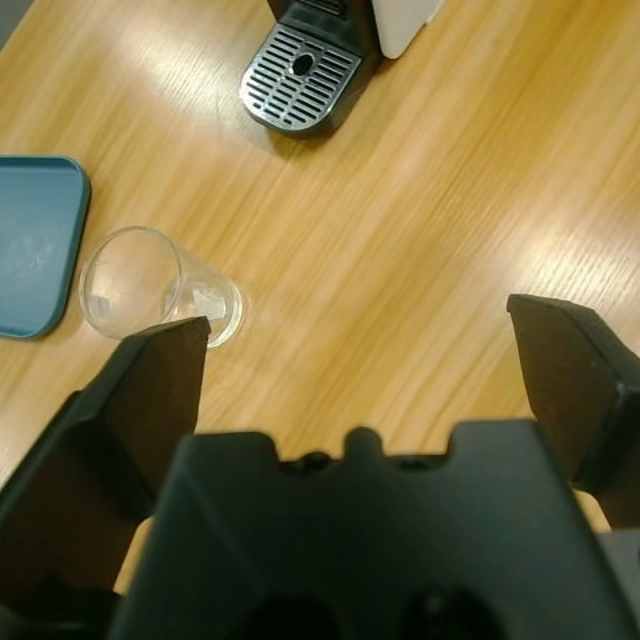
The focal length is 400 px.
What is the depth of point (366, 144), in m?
0.312
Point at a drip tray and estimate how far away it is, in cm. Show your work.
Position in the image: (296, 79)
Edge pixels: (272, 128), (317, 39)
Span in pixels = √((317 - 272)² + (128 - 39)²) = 100 px
Real span ≈ 7.8 cm
Distance from the camera = focal length · real span / span in pixels = 400 · 7.8 / 100 = 31.2 cm
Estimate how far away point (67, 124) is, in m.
0.377
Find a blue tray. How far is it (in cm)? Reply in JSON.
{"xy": [3, 214], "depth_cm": 37.7}
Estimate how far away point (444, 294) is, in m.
0.287
